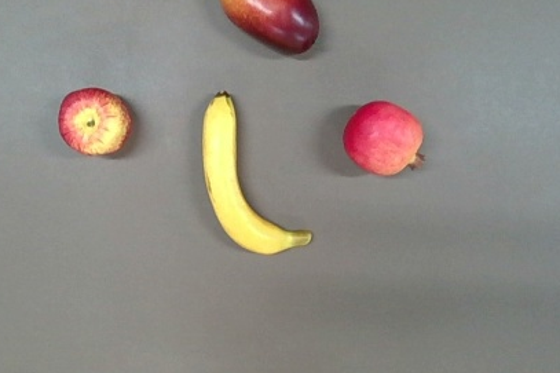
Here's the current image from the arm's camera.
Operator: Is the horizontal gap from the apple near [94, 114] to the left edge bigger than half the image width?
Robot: No
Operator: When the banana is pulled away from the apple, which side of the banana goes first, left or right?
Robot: Right
